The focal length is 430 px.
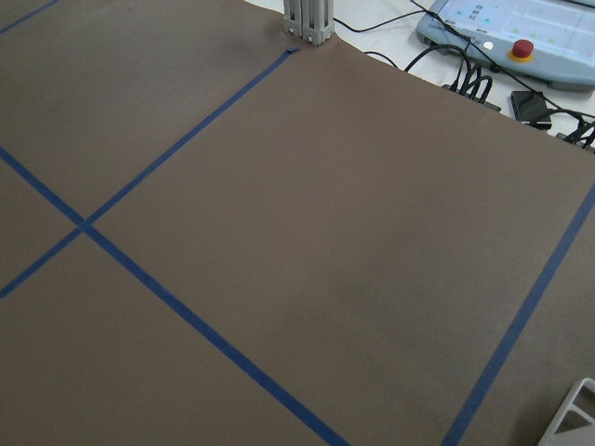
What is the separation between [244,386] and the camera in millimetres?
355

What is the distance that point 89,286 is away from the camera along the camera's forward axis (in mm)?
412

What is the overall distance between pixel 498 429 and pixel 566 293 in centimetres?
14.0

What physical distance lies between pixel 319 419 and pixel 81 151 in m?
0.40

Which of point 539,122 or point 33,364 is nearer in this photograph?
point 33,364

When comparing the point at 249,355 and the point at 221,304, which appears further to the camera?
the point at 221,304

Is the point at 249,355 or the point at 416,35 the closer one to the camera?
the point at 249,355

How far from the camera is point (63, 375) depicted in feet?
1.21

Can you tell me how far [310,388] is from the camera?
0.35 meters

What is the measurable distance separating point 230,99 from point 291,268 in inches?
9.79

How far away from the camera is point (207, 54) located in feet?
1.94

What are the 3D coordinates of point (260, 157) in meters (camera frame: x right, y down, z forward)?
(-0.043, -0.073, 0.487)

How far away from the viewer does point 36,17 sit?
0.66 meters

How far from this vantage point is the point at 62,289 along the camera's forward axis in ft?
1.35

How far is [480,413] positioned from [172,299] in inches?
10.95

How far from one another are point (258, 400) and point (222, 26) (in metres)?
0.51

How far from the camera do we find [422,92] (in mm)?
527

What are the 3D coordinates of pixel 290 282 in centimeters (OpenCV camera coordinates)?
(-0.8, 5.8, 40.3)

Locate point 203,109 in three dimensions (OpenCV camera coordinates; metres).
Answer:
(-0.118, -0.139, 0.533)

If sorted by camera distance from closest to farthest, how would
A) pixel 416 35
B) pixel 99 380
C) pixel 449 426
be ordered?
pixel 449 426
pixel 99 380
pixel 416 35

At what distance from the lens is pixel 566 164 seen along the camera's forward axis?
45.8 centimetres

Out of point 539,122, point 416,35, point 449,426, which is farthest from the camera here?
point 416,35

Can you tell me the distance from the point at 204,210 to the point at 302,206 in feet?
0.34
